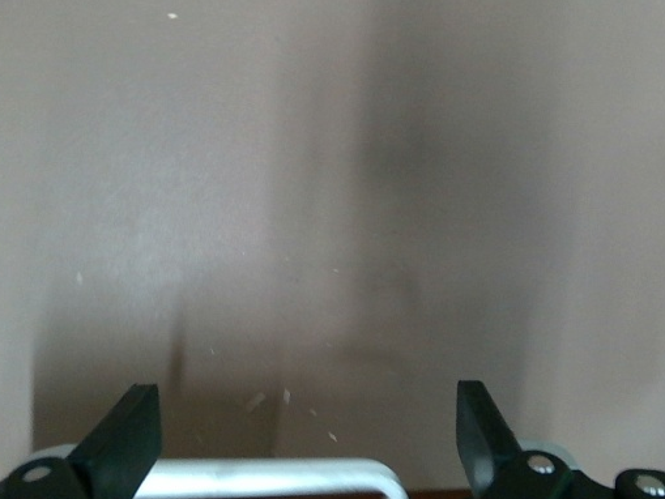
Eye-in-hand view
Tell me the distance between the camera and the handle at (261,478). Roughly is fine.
9 in or so.

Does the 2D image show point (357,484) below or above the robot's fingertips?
Point (357,484) appears below the robot's fingertips in the 2D image.

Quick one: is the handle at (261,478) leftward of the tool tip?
yes

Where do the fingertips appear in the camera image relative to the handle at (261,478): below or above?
The fingertips appear above the handle at (261,478) in the camera image.

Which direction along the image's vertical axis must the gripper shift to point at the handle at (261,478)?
That's a move down.

